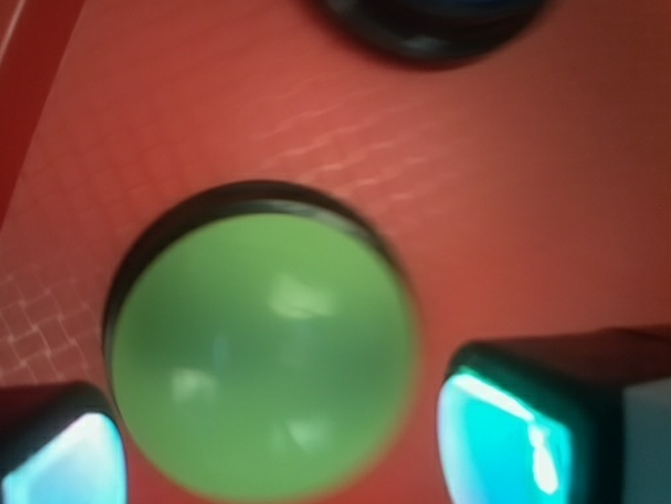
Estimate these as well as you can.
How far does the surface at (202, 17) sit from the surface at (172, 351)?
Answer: 0.092 m
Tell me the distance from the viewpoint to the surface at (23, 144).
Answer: 0.109 m
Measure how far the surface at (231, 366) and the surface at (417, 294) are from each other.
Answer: 0.068 m
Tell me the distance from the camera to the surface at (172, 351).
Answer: 0.093 m
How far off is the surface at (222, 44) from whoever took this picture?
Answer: 0.120 m
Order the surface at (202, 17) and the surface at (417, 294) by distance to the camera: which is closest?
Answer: the surface at (202, 17)
